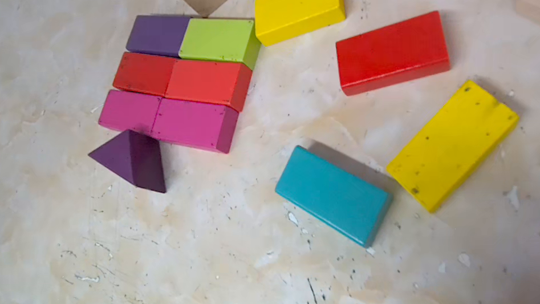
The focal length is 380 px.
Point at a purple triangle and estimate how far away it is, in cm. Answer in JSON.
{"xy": [130, 154], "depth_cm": 26.2}
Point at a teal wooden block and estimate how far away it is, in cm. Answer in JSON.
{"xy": [346, 202], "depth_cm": 20.6}
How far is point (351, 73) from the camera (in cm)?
22.7
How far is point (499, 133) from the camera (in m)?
0.185
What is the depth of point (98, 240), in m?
0.295
